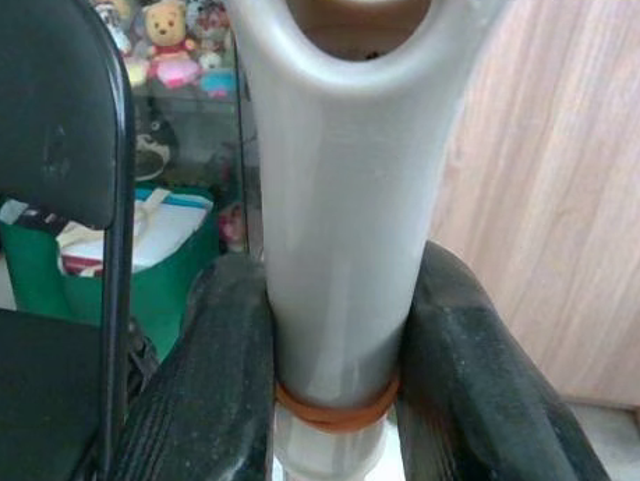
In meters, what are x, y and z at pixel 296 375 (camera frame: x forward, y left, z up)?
(0.083, 0.004, -0.020)

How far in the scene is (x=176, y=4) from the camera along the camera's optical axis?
3.170 feet

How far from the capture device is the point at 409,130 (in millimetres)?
58

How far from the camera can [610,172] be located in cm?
64.2

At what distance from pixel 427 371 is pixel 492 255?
27.57 inches

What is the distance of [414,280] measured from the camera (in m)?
0.08

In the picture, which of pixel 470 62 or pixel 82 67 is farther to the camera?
pixel 82 67

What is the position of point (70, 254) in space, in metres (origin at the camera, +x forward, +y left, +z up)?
(0.888, 0.399, -0.023)

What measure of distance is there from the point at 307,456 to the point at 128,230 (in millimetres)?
345

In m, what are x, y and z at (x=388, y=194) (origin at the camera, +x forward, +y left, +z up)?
(0.063, -0.007, 0.005)

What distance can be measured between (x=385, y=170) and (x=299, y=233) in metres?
0.01

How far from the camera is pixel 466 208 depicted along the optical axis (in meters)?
0.70

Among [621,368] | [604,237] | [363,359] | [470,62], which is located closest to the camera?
[470,62]

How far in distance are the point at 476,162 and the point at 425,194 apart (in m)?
0.62

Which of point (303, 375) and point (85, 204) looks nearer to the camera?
point (303, 375)

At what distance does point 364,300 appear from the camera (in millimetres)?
71

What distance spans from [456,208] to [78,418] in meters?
0.48

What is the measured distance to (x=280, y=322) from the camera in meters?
0.08

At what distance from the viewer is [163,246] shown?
897 mm

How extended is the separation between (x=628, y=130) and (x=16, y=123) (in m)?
0.58

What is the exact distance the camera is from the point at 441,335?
72mm

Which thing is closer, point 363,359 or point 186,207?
point 363,359

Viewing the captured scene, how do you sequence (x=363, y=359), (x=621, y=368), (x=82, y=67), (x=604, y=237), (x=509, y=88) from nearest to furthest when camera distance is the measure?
(x=363, y=359) < (x=82, y=67) < (x=509, y=88) < (x=604, y=237) < (x=621, y=368)
